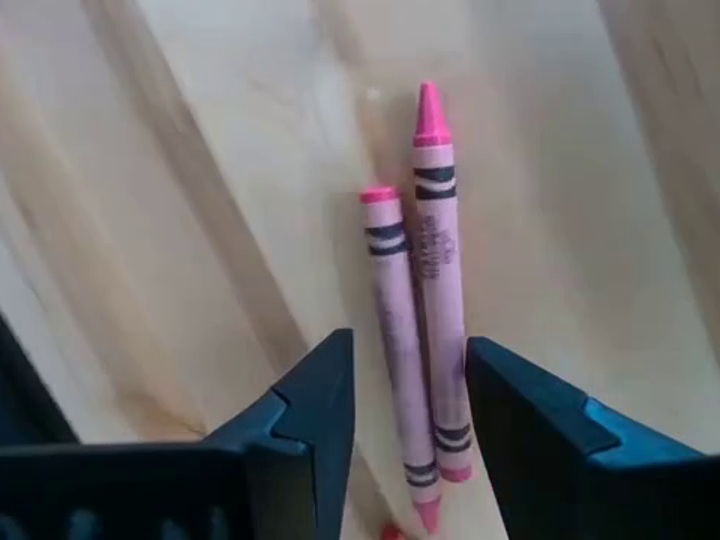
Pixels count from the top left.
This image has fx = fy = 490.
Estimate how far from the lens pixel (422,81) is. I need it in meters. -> 0.102
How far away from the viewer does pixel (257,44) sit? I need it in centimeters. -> 11.0
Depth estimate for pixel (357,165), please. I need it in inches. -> 4.4
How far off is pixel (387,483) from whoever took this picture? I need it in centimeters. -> 13.8
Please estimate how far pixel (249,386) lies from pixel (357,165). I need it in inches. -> 2.8
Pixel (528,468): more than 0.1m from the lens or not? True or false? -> false
